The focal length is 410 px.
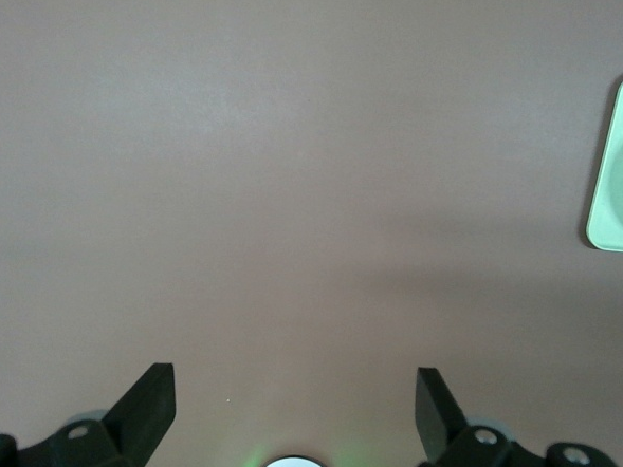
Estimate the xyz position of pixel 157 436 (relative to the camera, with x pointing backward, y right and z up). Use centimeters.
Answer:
(-13.8, -5.2, -6.9)

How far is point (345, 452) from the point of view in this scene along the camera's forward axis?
71.1 cm

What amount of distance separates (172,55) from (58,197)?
28.5cm

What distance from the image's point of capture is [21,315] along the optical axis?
27.17 inches

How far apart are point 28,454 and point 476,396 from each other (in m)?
0.707

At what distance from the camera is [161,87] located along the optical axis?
2.007 feet

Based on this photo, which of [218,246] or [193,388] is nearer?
[218,246]

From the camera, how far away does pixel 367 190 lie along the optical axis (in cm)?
62.6

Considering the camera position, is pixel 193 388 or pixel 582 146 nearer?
pixel 582 146

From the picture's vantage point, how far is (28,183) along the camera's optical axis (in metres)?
0.647

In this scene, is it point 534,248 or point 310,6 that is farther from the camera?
point 534,248

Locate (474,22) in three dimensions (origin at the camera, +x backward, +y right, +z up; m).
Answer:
(-0.576, 0.232, 0.301)

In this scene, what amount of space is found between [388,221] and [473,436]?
0.538 metres

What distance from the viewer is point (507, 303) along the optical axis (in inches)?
25.54

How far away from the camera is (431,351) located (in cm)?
66.9

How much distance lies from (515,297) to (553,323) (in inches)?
3.14

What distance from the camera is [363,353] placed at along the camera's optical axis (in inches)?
26.58

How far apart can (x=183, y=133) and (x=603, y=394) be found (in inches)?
31.69

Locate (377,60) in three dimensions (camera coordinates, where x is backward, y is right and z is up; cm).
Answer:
(-59.1, 9.5, 25.1)

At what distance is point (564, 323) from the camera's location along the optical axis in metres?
0.651

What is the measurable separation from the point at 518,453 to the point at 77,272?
2.345 ft
